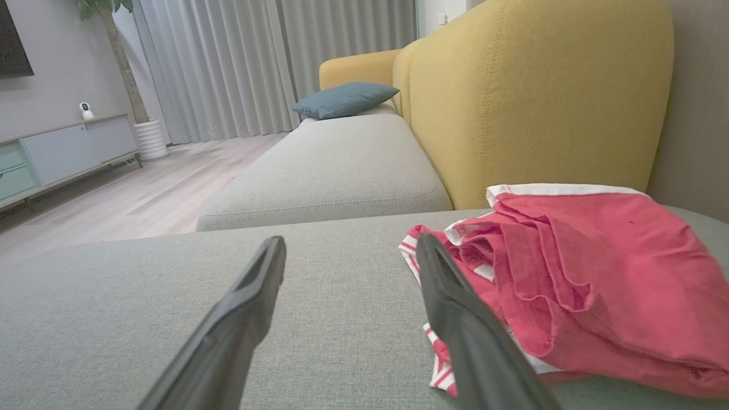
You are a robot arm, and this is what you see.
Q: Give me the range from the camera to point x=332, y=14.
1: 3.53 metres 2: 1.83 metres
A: 1
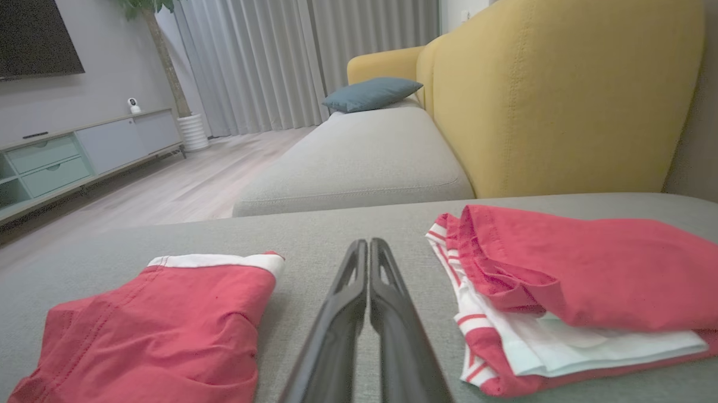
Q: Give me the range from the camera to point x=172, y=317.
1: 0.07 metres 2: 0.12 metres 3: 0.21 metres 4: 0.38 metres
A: 3
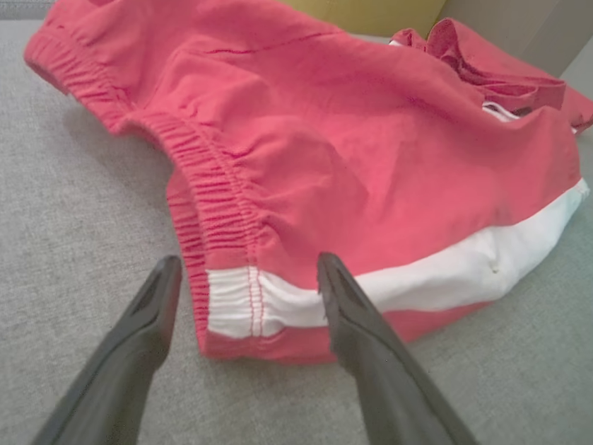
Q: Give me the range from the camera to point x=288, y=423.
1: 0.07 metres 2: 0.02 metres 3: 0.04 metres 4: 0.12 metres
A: 4
